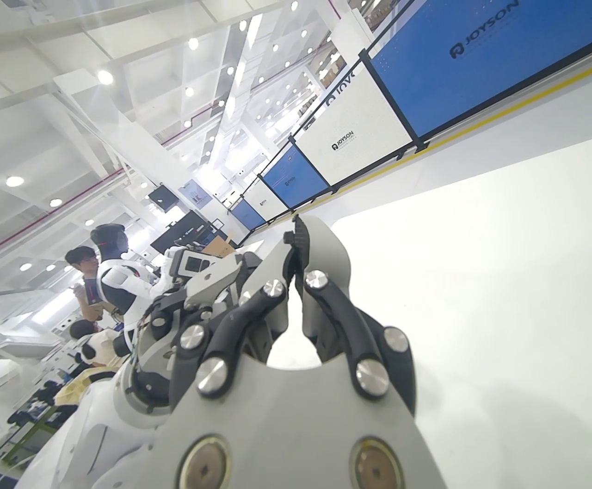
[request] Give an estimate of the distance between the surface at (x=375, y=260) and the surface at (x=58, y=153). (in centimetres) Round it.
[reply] 786 cm
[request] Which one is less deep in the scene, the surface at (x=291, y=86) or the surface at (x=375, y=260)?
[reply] The surface at (x=375, y=260)
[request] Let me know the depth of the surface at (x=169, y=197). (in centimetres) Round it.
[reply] 475 cm
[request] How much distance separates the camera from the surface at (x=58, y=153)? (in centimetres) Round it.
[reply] 498 cm
